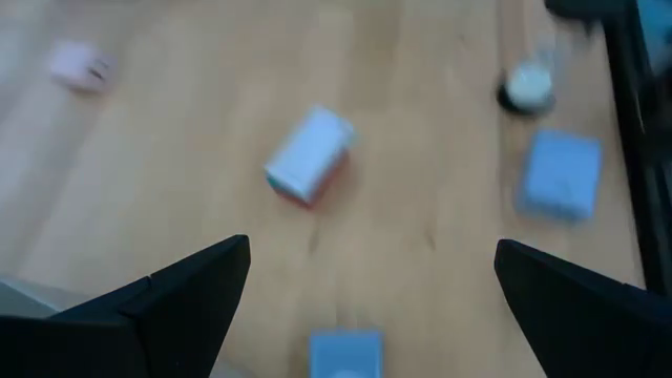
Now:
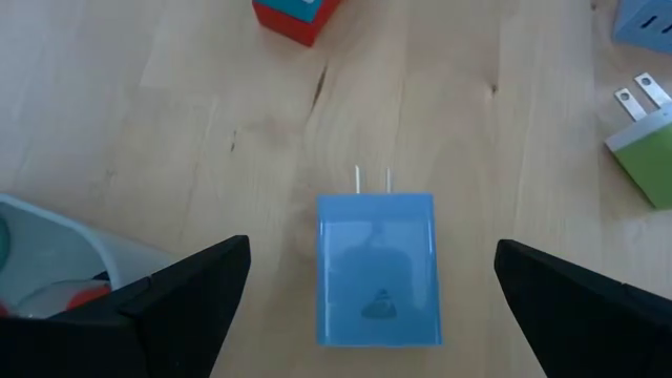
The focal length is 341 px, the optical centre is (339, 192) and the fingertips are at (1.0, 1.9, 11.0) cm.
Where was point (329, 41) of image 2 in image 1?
[321, 206]
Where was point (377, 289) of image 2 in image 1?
out of view
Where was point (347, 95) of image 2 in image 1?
[331, 246]
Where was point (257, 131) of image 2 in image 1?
[272, 273]
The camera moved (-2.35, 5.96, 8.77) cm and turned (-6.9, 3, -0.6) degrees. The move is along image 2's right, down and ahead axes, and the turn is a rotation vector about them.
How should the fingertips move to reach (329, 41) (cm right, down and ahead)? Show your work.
In image 1: (321, 206)
Lens distortion: small
Without the rotation = (321, 206) rotated by (6.9, -3, 0.6) degrees = (303, 165)
Shift in y = 165 − 41 = 124 px
Pixels from centre = 165 − 192 = -27 px
Depth = (focal length × move down − pixels from centre × move ahead) ÷ shift = (341 × 5.96 − (-27) × 8.77) ÷ 124 = (2032.36 − (-236.79)) ÷ 124 = 2269.15 ÷ 124 = 18.3 cm
Right of the camera = (x − centre x) × depth ÷ focal length = (329 − 339) × 18.3 ÷ 341 = -0.5 cm
Down from the camera = (y − centre y) × depth ÷ focal length = (41 − 192) × 18.3 ÷ 341 = -8.1 cm
Offset = (right, down, depth) − fingertips = (-0.5, -8.1, 18.3) − (1.0, 1.9, 11.0) = (-1.5, -10.0, 7.3) cm
Between the fingers? no
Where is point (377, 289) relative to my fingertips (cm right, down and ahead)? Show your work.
In image 1: out of view, so can't triangulate
Depth ≈ 12.2 cm
Right of the camera = (x − centre x) × depth ÷ focal length = (377 − 339) × 12.2 ÷ 341 = 1.4 cm
Down from the camera = (y − centre y) × depth ÷ focal length = (289 − 192) × 12.2 ÷ 341 = 3.5 cm
Offset = (right, down, depth) − fingertips = (1.4, 3.5, 12.2) − (1.0, 1.9, 11.0) = (0.4, 1.6, 1.2) cm
Between the fingers? no
